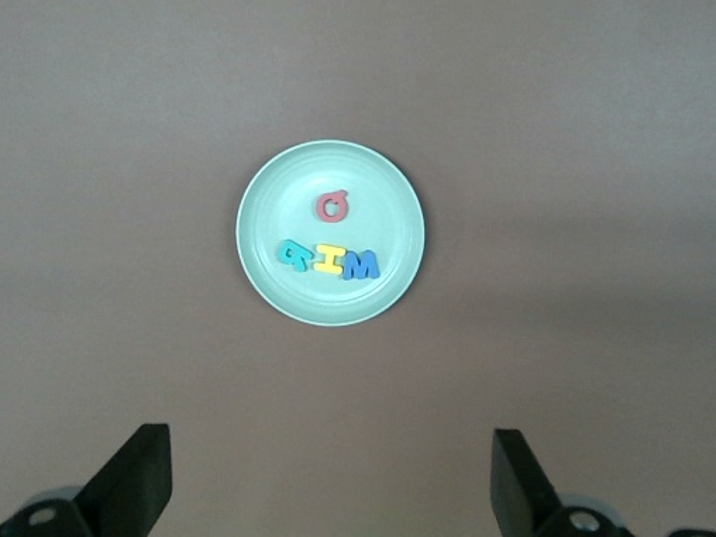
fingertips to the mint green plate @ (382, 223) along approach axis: 436mm.
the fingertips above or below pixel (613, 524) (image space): Above.
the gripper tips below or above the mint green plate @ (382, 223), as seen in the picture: Below.
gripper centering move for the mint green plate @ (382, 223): Right by 27mm; up by 53mm.
